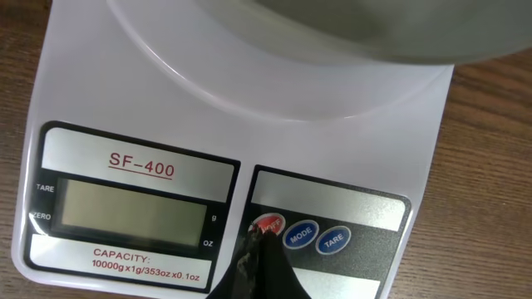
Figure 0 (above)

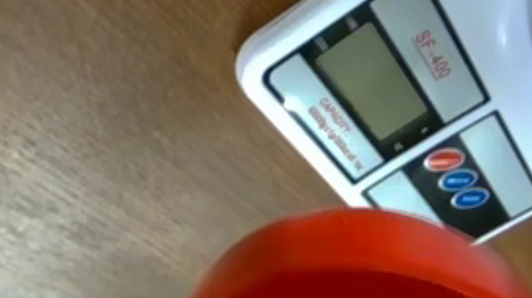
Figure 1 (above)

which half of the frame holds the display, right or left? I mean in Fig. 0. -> Left
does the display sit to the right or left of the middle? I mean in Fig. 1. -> Right
